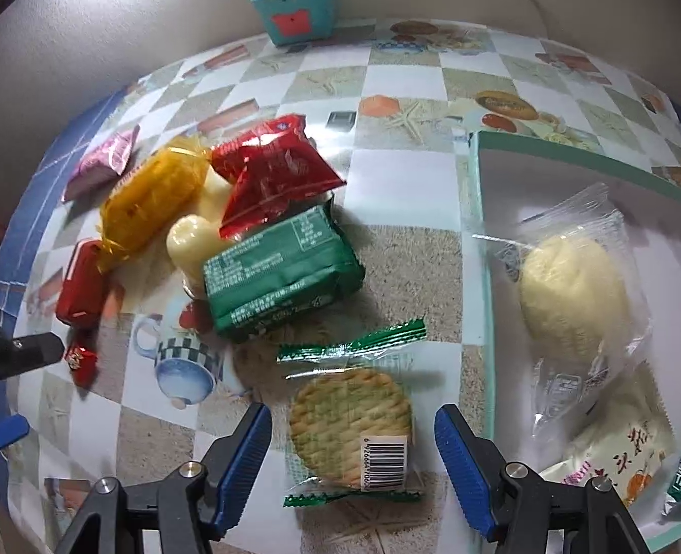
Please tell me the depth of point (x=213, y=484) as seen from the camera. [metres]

0.061 m

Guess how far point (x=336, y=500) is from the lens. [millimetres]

115 mm

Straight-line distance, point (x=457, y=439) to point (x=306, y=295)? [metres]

0.085 m

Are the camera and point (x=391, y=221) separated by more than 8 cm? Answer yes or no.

yes

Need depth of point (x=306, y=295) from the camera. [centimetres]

13.5 cm

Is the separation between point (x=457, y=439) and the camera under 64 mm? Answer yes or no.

no

